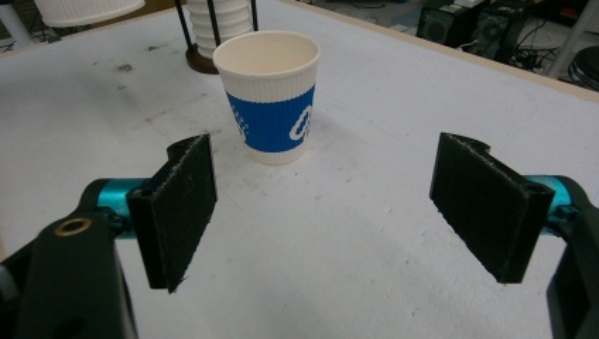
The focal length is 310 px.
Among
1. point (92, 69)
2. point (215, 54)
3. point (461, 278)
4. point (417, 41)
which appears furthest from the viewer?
point (417, 41)

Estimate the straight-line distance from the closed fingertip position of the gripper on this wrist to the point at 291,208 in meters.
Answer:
0.126

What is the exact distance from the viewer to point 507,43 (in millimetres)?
1517

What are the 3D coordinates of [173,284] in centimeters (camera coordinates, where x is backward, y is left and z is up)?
(-7.5, 3.1, -2.9)

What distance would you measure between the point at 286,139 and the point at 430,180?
123 millimetres

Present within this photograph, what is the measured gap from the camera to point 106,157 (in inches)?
11.17

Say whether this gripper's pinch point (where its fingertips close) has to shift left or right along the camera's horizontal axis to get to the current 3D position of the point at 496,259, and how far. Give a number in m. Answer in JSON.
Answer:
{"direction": "right", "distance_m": 0.042}

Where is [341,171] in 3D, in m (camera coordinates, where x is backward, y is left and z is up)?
(-0.262, -0.035, -0.002)

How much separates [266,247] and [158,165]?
0.435 ft

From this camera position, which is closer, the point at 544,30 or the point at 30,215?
the point at 30,215

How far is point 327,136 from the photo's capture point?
29.8 centimetres

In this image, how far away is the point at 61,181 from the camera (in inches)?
10.38

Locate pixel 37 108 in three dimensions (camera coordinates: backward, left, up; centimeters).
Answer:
(-35.1, 30.2, 7.0)

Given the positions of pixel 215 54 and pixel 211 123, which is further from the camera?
pixel 211 123

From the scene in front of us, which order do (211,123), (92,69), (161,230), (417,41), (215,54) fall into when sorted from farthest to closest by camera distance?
1. (417,41)
2. (92,69)
3. (211,123)
4. (215,54)
5. (161,230)

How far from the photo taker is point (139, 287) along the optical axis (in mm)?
193

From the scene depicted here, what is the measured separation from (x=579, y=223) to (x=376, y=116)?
259 millimetres

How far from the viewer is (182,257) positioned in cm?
8.1

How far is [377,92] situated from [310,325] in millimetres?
266

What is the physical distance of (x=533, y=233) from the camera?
0.072 meters

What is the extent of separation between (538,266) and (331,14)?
49.4 cm

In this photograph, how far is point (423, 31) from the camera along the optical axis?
4.996 feet

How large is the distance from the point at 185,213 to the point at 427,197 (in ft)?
0.668

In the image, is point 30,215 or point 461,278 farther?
point 30,215

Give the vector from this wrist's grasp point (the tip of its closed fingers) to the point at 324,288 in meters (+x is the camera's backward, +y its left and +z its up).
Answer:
(-0.077, -0.006, -0.068)

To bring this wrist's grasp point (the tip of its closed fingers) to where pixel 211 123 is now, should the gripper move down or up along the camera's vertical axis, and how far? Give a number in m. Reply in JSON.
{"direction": "up", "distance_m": 0.054}

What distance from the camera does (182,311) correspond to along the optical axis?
0.596ft
